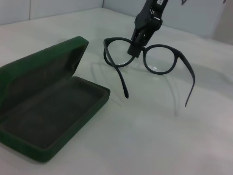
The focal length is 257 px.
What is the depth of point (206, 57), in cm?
63.3
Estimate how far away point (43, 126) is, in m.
0.28
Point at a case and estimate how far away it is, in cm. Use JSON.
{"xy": [47, 102], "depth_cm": 31.8}
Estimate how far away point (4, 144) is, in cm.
26.0
